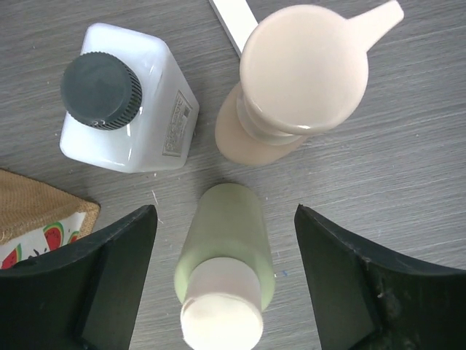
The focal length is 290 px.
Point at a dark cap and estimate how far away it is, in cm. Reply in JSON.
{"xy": [132, 117], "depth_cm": 14.3}
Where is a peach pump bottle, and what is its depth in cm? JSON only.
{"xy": [302, 81], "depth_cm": 10.2}
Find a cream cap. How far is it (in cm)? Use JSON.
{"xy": [222, 308], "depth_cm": 11.7}
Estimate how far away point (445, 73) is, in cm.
30.4
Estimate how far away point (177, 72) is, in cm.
17.7
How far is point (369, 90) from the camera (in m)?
0.306
